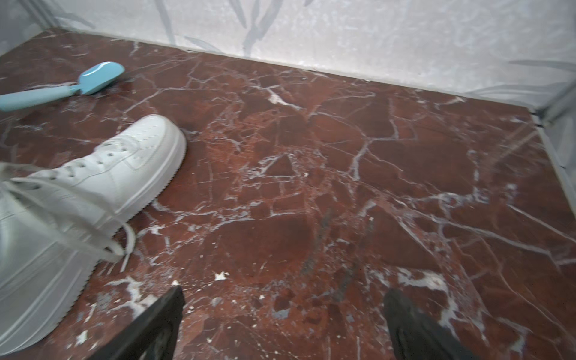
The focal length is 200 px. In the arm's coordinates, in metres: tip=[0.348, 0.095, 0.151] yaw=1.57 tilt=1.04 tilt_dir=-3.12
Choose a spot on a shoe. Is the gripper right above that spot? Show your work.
Shoe: pixel (78, 193)
Spot straight below the gripper: (283, 311)
Offset right in the image ≈ -0.207 m
Offset up in the image ≈ 0.095 m
Image right, in the arm's axes = (cos(yaw), sin(yaw)) = (cos(1.57), sin(1.57)) = (0.001, 1.000)
Image up, in the arm's axes = (-sin(yaw), cos(yaw)) = (-1.000, 0.001)
Move = offset right × image right + offset up × image up = -0.207 × (0.001, 1.000) + 0.095 × (-1.000, 0.001) = (-0.095, -0.207) m
New position = tip + move = (0.348, 0.095) + (-0.095, -0.207) = (0.253, -0.112) m
Distance to move = √((-0.095)² + (-0.207)²) = 0.228 m
Lined up (within 0.02 m)? 0.228 ≥ 0.02, so no
